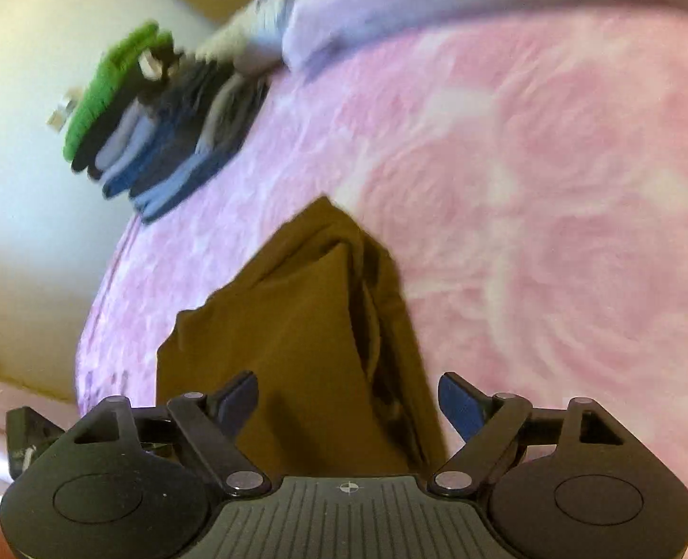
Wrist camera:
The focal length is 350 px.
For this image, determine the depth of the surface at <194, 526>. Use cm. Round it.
~4 cm.
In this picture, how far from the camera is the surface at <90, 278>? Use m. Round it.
~1.43 m.
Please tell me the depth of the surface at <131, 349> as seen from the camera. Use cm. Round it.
~47 cm.
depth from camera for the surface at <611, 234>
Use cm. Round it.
~14 cm.
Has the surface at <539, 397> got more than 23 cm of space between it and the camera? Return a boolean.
False
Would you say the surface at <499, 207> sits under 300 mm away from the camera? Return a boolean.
True
